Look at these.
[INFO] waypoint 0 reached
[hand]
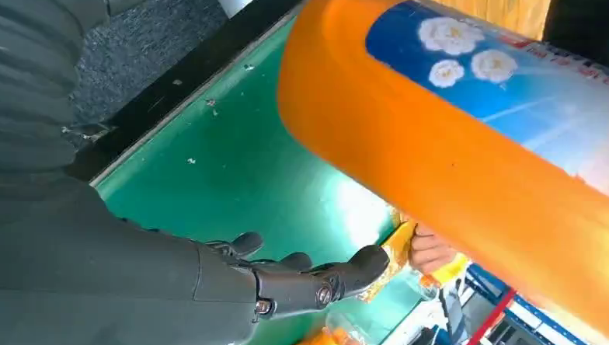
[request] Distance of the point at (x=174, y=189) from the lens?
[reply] 203 millimeters
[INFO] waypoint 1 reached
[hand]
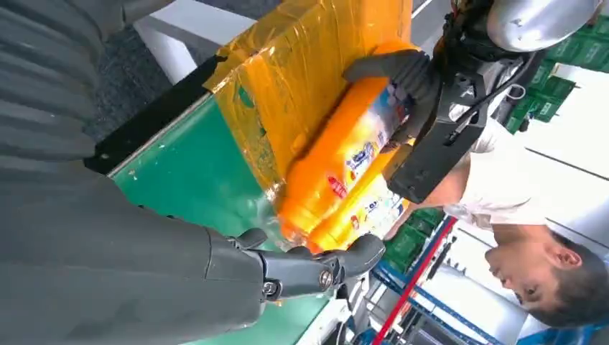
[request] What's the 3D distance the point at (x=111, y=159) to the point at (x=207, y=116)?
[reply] 79 millimeters
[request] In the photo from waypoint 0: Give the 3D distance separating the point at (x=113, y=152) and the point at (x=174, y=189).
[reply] 41 millimeters
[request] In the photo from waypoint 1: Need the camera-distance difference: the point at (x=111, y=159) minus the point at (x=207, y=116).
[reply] -35 millimeters
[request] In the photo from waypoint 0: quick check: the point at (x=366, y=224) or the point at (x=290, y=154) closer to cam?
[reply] the point at (x=290, y=154)
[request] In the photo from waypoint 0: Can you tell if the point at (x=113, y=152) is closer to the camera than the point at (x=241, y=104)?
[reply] yes
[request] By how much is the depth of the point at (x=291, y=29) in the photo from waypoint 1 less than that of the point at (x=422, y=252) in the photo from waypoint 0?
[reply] 158 millimeters
